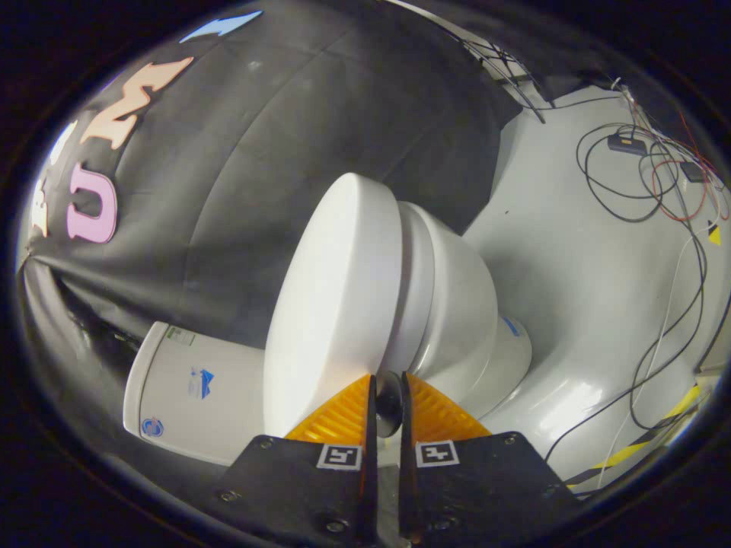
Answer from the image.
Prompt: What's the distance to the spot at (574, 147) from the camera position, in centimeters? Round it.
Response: 41

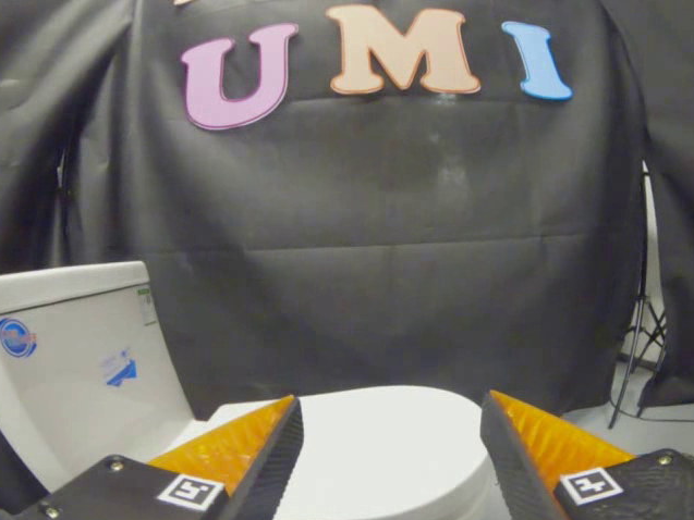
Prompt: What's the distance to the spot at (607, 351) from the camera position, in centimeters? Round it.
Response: 76

